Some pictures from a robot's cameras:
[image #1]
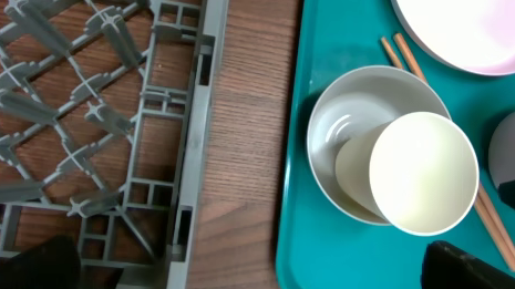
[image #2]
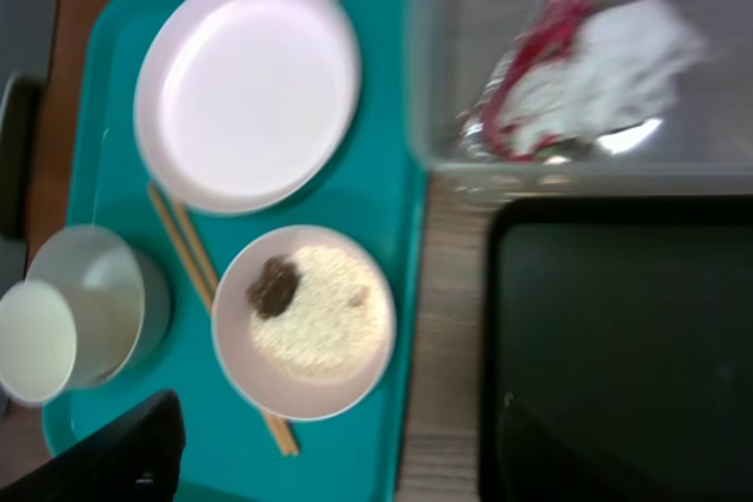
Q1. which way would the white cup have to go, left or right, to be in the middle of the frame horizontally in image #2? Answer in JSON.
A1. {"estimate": "right"}

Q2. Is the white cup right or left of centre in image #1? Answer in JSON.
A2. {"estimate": "right"}

